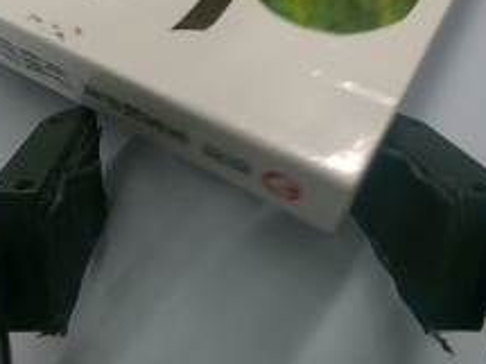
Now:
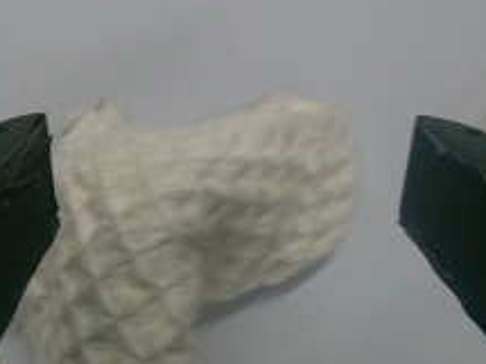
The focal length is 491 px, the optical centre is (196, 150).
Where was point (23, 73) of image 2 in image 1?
out of view
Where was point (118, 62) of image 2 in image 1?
out of view
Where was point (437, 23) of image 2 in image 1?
out of view
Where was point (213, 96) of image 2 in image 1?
out of view
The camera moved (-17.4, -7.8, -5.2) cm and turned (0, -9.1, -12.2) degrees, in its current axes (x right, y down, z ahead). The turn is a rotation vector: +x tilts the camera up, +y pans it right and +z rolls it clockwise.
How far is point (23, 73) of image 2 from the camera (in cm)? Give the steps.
Same point in image 1: out of view, so can't triangulate
Estimated depth ≈ 22.4 cm
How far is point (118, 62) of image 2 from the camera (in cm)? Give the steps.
Same point in image 1: out of view, so can't triangulate
Estimated depth ≈ 22.6 cm
